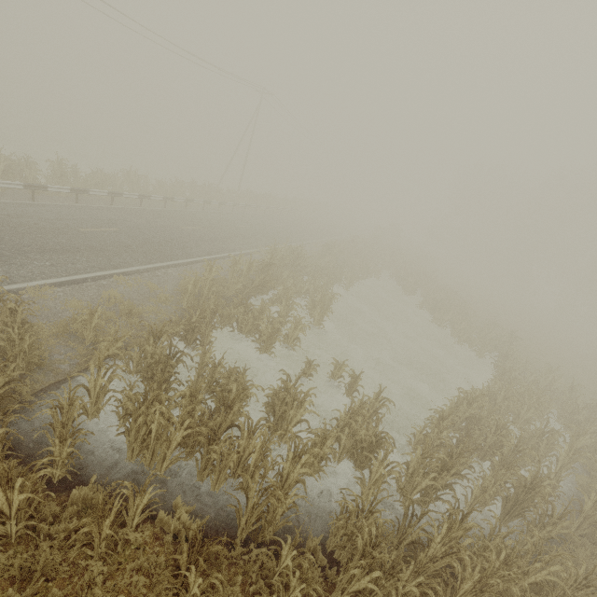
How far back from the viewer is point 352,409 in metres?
8.09

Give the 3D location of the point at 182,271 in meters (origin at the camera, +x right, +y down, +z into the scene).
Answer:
(-5.39, -1.23, 13.84)

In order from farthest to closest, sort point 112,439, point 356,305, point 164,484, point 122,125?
1. point 122,125
2. point 356,305
3. point 112,439
4. point 164,484

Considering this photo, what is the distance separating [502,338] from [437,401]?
34.1ft

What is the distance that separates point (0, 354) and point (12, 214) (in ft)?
29.9

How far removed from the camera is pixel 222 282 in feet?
44.8

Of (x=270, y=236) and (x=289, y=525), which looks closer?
(x=289, y=525)

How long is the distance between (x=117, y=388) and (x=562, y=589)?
10610 millimetres

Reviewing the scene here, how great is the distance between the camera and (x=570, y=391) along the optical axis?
15.3 metres

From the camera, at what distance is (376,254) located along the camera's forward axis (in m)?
31.1

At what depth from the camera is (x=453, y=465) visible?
7.10m

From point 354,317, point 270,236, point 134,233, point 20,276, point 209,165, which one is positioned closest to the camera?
point 20,276

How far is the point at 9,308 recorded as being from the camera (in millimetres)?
6633

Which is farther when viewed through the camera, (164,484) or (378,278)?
(378,278)

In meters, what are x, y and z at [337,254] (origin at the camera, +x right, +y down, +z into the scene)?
(3.24, -3.71, 25.02)

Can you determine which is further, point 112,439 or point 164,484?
point 112,439

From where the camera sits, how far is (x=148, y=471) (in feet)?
19.9
